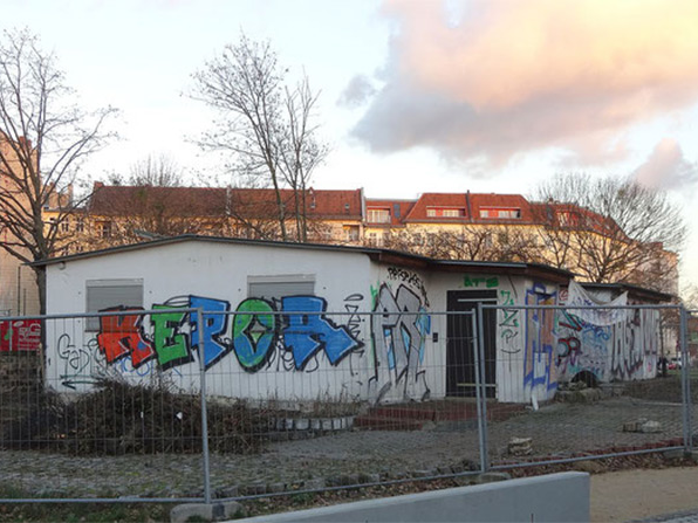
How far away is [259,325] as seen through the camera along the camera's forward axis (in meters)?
9.36

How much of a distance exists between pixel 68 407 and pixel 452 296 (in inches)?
406

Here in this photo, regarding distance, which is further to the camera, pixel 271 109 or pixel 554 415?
pixel 271 109

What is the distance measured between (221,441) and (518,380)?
4022mm

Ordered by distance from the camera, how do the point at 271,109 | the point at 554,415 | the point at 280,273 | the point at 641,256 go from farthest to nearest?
the point at 641,256 → the point at 271,109 → the point at 280,273 → the point at 554,415

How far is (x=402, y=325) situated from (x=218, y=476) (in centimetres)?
269

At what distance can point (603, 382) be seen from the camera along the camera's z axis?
12.2 m

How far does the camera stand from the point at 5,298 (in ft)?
120

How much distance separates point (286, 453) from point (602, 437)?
5.24 m

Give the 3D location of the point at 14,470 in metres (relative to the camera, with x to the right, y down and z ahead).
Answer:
(-3.68, 2.31, 9.22)

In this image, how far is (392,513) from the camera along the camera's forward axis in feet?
20.2

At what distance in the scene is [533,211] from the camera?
4597 cm

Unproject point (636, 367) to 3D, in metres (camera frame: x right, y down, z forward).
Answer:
(4.17, 1.54, 12.14)

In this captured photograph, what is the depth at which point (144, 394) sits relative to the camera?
31.1 ft

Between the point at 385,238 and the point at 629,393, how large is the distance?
38.8 metres

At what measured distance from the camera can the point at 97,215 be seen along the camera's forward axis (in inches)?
1460

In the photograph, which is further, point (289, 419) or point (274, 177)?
point (274, 177)

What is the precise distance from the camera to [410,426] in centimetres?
967

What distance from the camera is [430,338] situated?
978cm

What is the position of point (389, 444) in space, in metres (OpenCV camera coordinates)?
(0.45, 2.06, 9.42)

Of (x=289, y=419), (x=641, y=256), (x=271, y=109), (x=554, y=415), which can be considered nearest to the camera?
(x=289, y=419)

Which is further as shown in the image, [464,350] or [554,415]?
[554,415]

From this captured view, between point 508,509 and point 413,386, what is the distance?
2.78 metres
